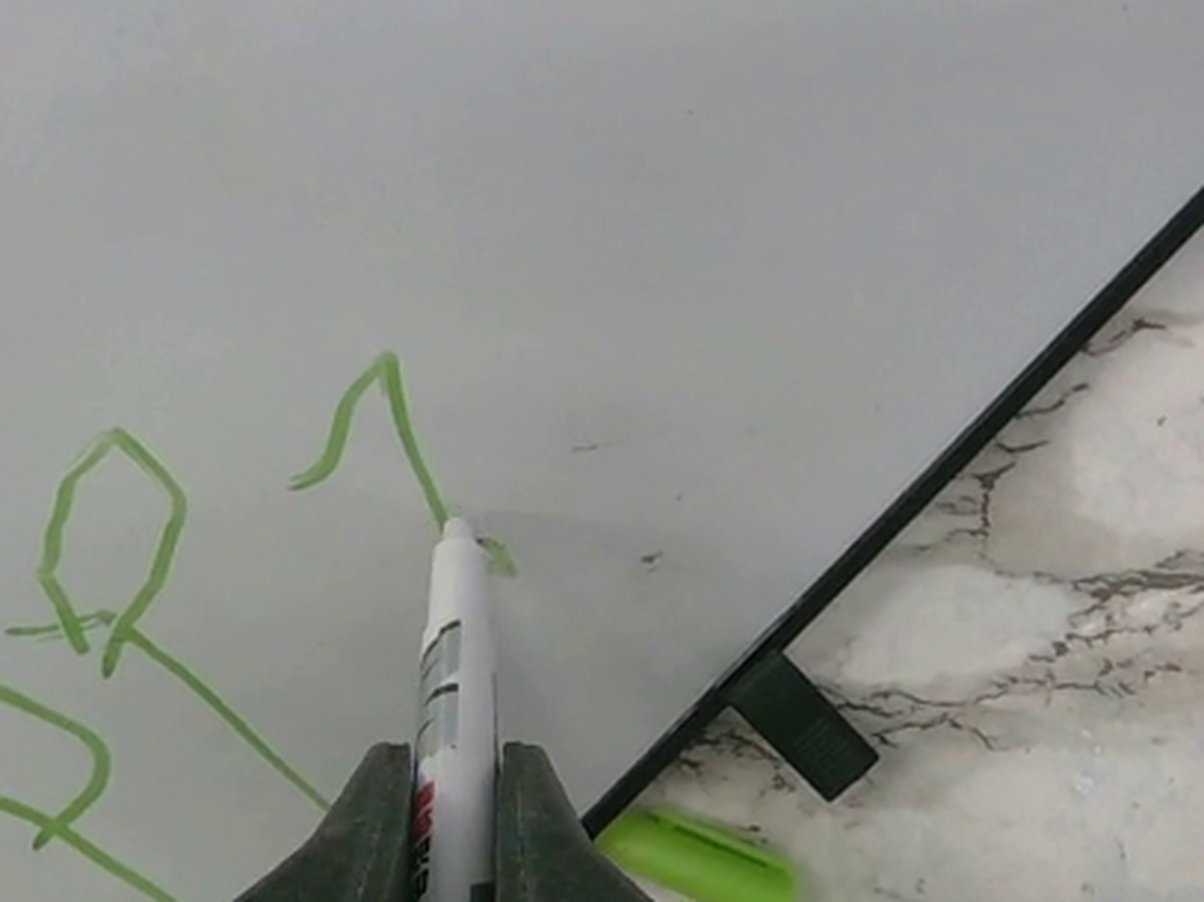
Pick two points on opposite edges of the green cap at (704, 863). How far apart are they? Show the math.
True size: about 1.5 cm
Endpoints: (690, 896), (720, 829)
Apparent size = sqrt((720 - 690)^2 + (896 - 829)^2) = 73 px
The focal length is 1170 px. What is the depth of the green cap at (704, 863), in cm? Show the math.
Distance from the camera = focal length * true size / apparent size = 1170 * 1.5 / 73 = 24.0 cm
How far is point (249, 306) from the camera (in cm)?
16.4
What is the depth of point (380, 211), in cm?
16.3
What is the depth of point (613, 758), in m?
0.214
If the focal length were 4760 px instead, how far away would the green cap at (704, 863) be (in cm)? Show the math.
Distance from the camera = focal length * true size / apparent size = 4760 * 1.5 / 73 = 97.8 cm
